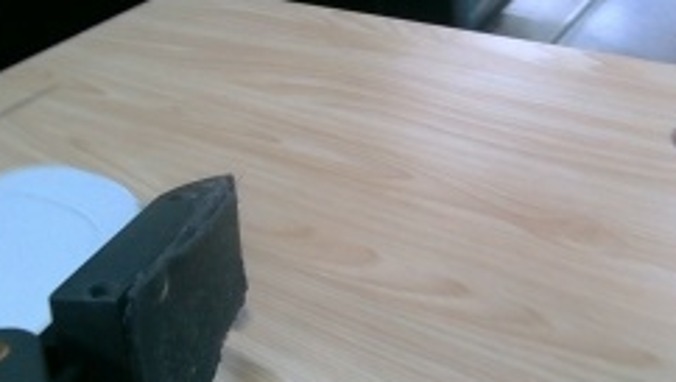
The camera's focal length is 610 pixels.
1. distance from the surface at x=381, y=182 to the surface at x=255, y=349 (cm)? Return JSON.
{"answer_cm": 12.2}
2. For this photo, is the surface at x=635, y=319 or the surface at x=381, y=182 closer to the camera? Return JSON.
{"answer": "surface at x=635, y=319"}
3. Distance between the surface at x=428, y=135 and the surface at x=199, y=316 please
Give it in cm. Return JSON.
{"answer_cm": 30.6}
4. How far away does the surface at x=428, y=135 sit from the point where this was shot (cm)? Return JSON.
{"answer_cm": 37.6}
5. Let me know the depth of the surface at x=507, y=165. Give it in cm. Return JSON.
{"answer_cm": 33.9}
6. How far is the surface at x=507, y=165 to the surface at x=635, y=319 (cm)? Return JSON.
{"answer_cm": 12.1}
